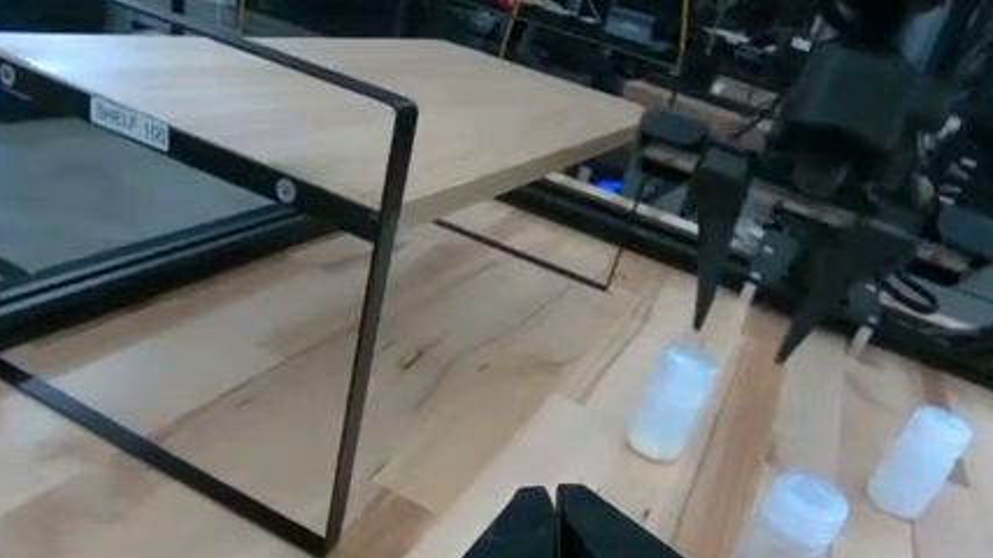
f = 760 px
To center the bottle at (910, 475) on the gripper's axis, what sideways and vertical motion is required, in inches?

right: 9.3 inches / down: 5.5 inches

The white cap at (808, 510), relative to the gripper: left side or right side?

right

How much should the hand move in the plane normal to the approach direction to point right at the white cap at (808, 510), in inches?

right: 5.0 inches / down: 4.0 inches

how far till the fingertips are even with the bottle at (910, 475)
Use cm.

around 29.5 centimetres

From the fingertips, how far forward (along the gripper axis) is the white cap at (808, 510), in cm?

around 18.4 centimetres

